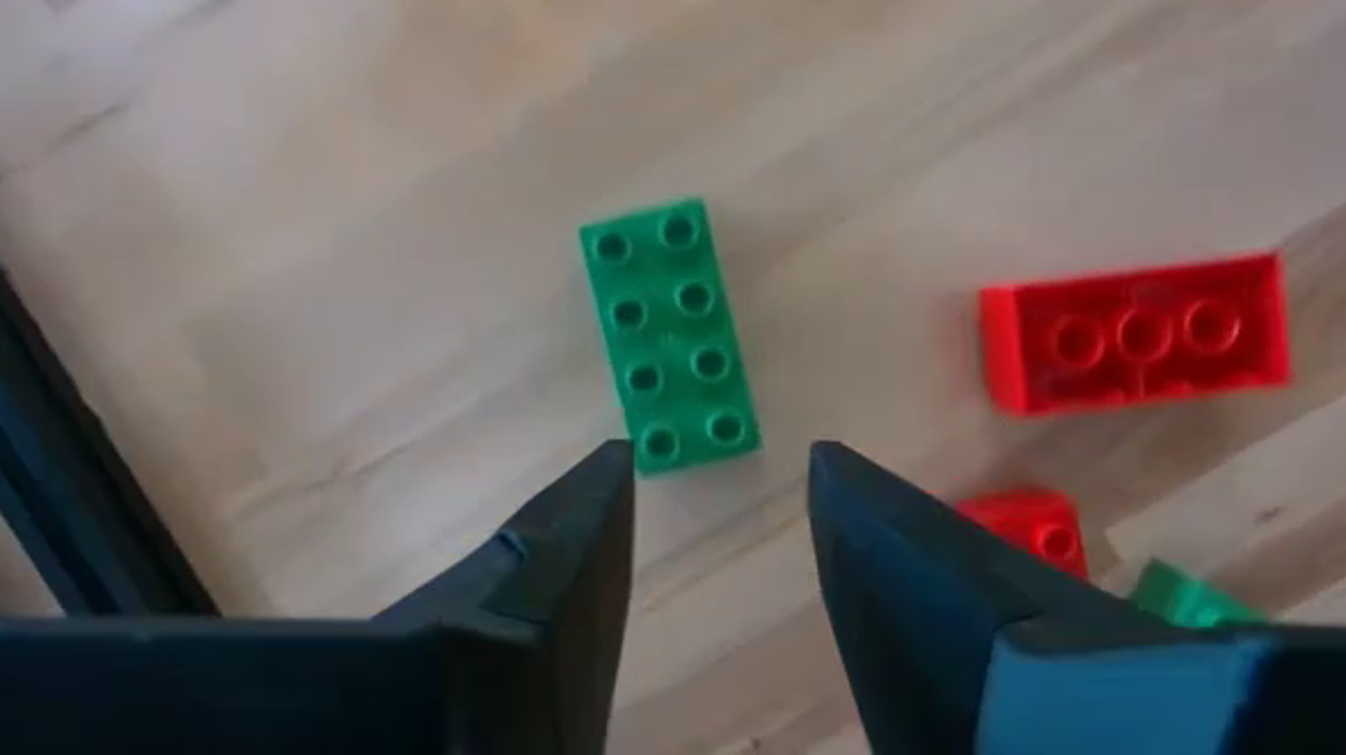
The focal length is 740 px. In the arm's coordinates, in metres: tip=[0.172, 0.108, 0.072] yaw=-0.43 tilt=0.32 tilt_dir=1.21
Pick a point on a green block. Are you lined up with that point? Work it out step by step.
Green block: pixel (664, 316)
Where the gripper would land: (718, 421)
Error right in the picture ≈ -0.012 m
Error up in the picture ≈ 0.024 m
Picture right, in the arm's axes = (cos(yaw), sin(yaw)) = (cos(-0.43), sin(-0.43)) = (0.909, -0.417)
Picture up, in the arm's axes = (-sin(yaw), cos(yaw)) = (0.417, 0.909)
Move = error right × picture right + error up × picture up = -0.012 × (0.909, -0.417) + 0.024 × (0.417, 0.909) = (-0.001, 0.027) m
Goal = tip + move = (0.172, 0.108) + (-0.001, 0.027) = (0.171, 0.135) m
Length of the move = √((-0.001)² + 0.027²) = 0.027 m
Lined up (within 0.02 m)? 0.027 ≥ 0.02, so no
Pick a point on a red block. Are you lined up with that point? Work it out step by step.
Red block: pixel (1102, 342)
Where the gripper would land: (718, 421)
Error right in the picture ≈ 0.091 m
Error up in the picture ≈ 0.018 m
Picture right, in the arm's axes = (cos(yaw), sin(yaw)) = (cos(-0.43), sin(-0.43)) = (0.909, -0.417)
Picture up, in the arm's axes = (-sin(yaw), cos(yaw)) = (0.417, 0.909)
Move = error right × picture right + error up × picture up = 0.091 × (0.909, -0.417) + 0.018 × (0.417, 0.909) = (0.090, -0.022) m
Goal = tip + move = (0.172, 0.108) + (0.090, -0.022) = (0.262, 0.086) m
Length of the move = √(0.090² + (-0.022)²) = 0.093 m
Lined up (within 0.02 m)? 0.093 ≥ 0.02, so no
